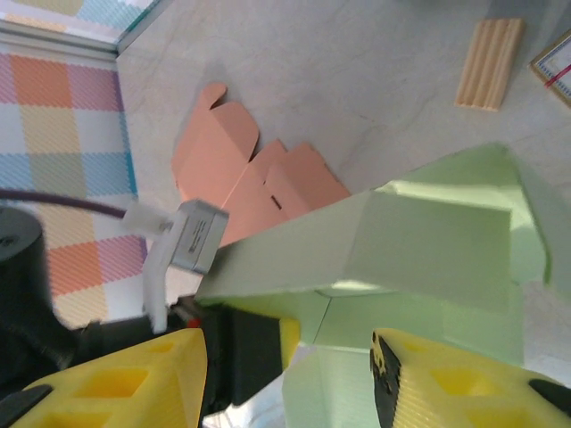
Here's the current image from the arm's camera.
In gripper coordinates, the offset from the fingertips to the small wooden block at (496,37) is 149 mm to the right, 77 mm up and 207 mm forward.
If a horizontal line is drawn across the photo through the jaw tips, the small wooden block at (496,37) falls above it.
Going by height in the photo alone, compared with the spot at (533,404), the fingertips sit higher.
